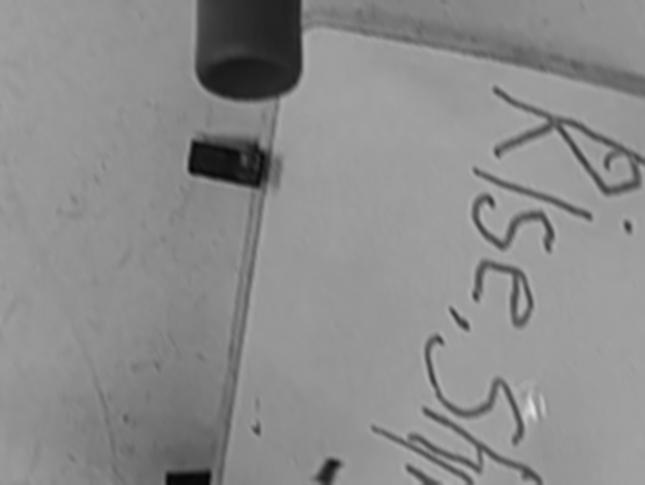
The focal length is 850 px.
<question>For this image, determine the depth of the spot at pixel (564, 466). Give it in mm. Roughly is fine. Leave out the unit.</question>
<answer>274</answer>
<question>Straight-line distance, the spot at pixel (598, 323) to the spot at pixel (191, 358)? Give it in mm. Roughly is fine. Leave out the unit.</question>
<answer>182</answer>
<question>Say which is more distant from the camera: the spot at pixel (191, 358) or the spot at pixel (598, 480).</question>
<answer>spot at pixel (191, 358)</answer>
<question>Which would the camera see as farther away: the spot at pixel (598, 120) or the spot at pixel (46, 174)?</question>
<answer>spot at pixel (46, 174)</answer>
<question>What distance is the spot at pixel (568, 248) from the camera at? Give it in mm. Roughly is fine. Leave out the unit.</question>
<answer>266</answer>
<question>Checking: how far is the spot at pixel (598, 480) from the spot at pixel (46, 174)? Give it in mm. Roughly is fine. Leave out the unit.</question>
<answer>233</answer>
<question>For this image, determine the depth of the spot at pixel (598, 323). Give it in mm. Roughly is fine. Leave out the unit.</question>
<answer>263</answer>
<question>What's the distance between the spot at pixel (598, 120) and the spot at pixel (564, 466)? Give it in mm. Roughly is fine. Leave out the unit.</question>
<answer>114</answer>
